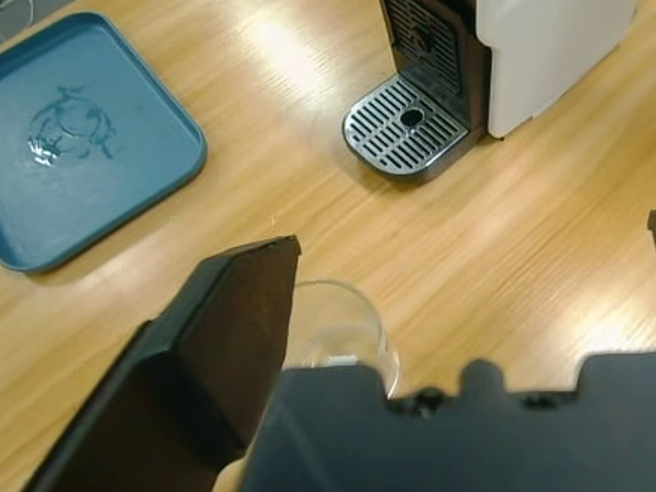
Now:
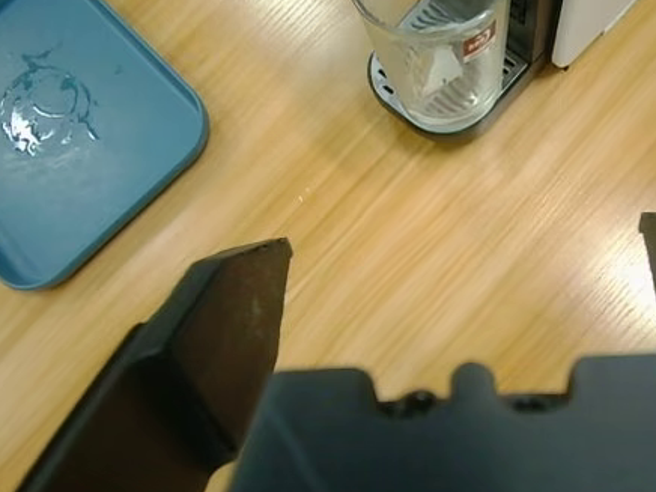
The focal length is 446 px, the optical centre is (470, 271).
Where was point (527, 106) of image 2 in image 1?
[469, 163]
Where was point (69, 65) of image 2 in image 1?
[98, 99]
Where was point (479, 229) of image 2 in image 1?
[419, 253]
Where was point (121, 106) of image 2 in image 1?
[135, 134]
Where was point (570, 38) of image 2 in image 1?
[502, 115]
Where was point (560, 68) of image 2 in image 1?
[496, 138]
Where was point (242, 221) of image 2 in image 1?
[221, 232]
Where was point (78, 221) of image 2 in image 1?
[79, 221]
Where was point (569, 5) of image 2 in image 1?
[496, 88]
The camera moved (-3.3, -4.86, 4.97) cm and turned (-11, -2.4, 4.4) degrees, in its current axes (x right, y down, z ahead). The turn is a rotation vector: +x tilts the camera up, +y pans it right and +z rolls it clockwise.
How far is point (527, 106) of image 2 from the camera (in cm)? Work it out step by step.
In image 1: (469, 163)
Lens distortion: small
With the camera's turn undone = (469, 163) rotated by (11, 2.4, -4.4) degrees = (476, 66)
Parallax in x = 476 − 527 = -51 px
Pixels from centre = 476 − 470 = 6 px
Depth = (focal length × move right − pixels from centre × move ahead) / parallax = (446 × (-3.3) − 6 × 4.97) / (-51) = (-1471.8 − 29.82) / (-51) = -1501.62 / (-51) = 29.4 cm
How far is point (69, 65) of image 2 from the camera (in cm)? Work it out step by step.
In image 1: (98, 99)
Lens distortion: too large to triangulate
Depth ≈ 31.2 cm
